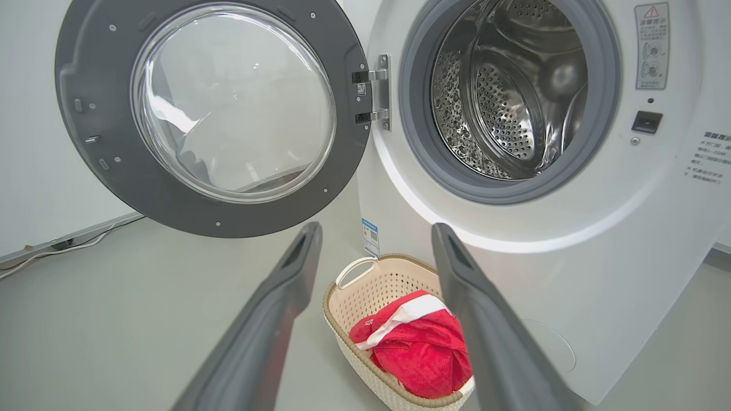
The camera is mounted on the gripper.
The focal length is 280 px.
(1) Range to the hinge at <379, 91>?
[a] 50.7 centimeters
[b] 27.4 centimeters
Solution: a
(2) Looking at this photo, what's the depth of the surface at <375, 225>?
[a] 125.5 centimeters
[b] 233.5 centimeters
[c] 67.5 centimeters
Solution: c
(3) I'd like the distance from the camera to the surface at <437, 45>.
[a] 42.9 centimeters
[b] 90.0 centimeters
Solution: a
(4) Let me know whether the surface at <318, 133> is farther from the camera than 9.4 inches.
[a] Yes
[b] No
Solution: a
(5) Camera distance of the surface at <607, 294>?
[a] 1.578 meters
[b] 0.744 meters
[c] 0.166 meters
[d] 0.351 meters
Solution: d
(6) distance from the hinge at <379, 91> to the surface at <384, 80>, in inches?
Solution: 0.8 inches.
